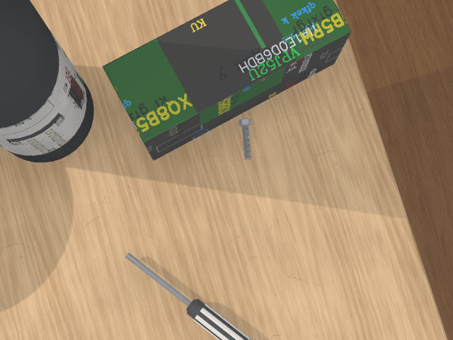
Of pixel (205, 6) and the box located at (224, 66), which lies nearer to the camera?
box located at (224, 66)

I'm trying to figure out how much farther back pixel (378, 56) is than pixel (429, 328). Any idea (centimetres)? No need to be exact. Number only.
82

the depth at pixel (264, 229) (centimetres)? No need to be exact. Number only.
69

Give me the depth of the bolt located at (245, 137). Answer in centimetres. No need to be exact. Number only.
69

